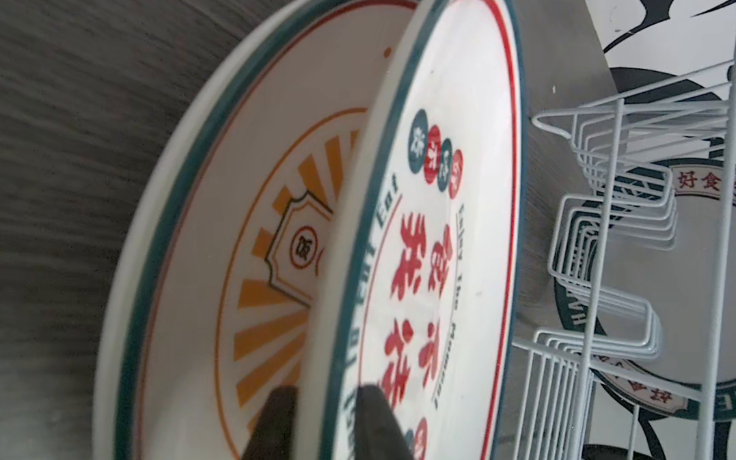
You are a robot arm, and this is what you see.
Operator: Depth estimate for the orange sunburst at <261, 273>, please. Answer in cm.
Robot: approx. 13.0 centimeters
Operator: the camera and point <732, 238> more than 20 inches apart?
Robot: no
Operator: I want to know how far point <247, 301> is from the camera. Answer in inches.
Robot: approx. 5.0 inches
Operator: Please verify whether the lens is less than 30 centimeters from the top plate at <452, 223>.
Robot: yes
